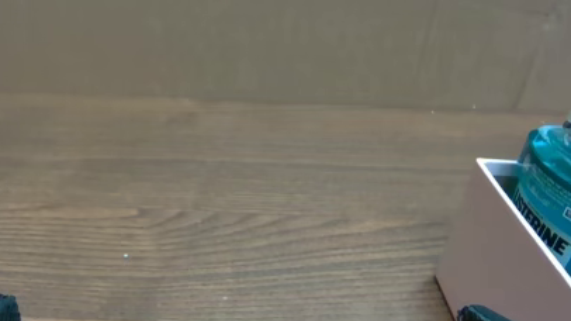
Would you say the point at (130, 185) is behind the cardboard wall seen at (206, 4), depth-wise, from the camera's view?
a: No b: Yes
a: No
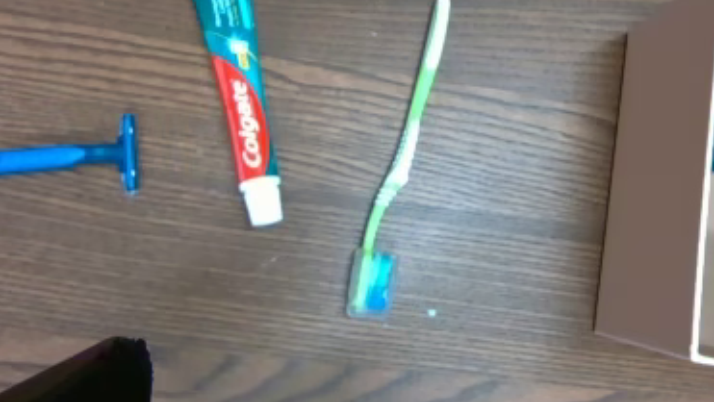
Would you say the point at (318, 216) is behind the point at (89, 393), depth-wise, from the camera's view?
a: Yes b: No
a: Yes
